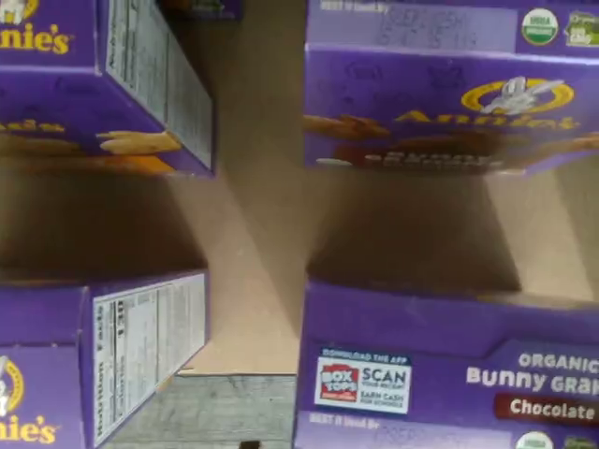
Query: Camera distance of the spot at pixel (255,150)?
Result: 350 millimetres, roughly.
Query: Which is the far one, the spot at pixel (65,282) or the spot at pixel (381,132)?
Result: That would be the spot at pixel (381,132).
Query: How far from the camera would you say the spot at pixel (338,218) is?
Result: 351 millimetres or so.
Query: How far does the spot at pixel (65,282) sit from the spot at pixel (381,132)?
Result: Around 137 millimetres.
